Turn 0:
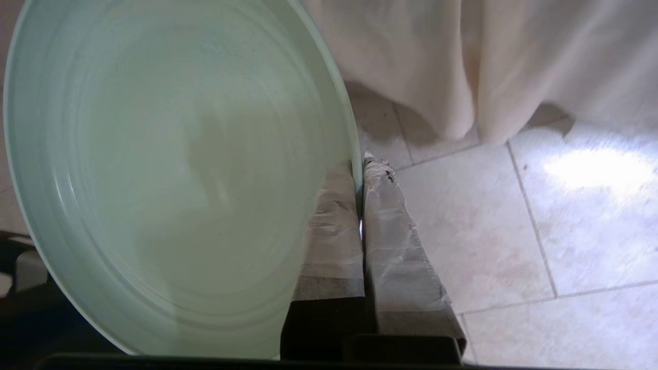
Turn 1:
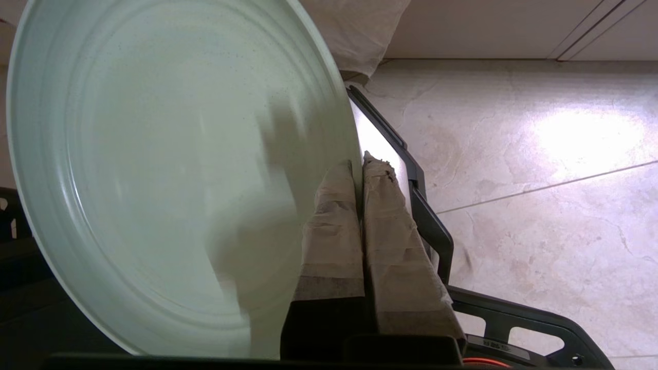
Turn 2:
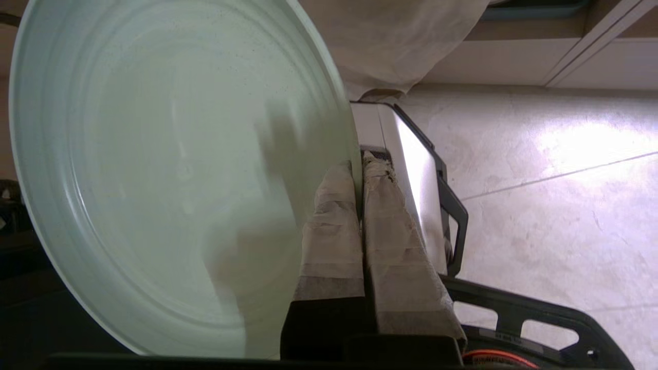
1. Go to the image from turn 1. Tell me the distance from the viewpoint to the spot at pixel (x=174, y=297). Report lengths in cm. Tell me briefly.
20.0 cm.
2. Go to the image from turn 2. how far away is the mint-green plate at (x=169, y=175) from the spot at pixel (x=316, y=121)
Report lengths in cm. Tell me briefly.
10.3 cm
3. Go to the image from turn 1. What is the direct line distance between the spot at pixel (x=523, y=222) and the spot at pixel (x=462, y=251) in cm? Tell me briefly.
Best guess: 12.3 cm.
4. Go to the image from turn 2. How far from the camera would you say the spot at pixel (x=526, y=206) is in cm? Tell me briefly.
Somewhere near 78.5 cm.
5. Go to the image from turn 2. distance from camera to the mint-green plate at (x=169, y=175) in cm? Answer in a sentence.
It's 19.5 cm away.
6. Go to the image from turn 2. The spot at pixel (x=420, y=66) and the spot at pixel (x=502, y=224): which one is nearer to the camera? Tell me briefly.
The spot at pixel (x=420, y=66).
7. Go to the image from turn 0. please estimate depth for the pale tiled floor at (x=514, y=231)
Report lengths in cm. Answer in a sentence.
I'd say 63.6 cm.
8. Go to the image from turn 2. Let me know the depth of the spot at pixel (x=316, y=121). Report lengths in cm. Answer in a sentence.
That's 14.8 cm.
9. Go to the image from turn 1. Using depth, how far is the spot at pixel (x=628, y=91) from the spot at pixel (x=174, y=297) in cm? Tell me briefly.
Best guess: 68.2 cm.
